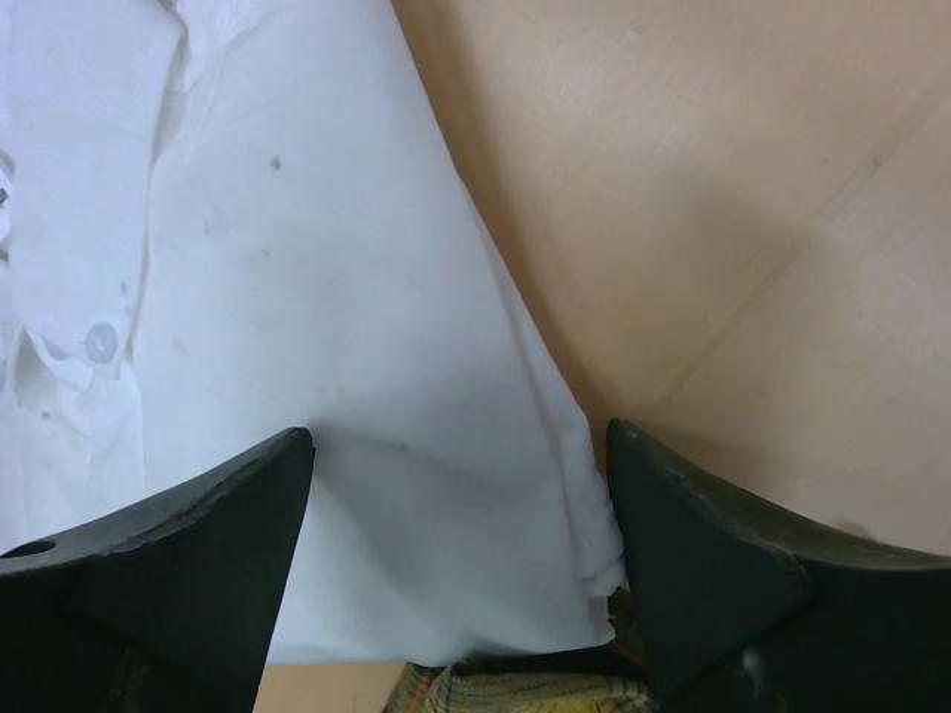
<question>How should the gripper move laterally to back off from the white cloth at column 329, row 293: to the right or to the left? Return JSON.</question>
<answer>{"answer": "right"}</answer>
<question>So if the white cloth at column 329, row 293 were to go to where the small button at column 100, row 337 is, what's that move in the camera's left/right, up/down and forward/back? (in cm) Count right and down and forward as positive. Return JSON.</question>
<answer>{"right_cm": -8.4, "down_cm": 1.0, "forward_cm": 3.6}</answer>
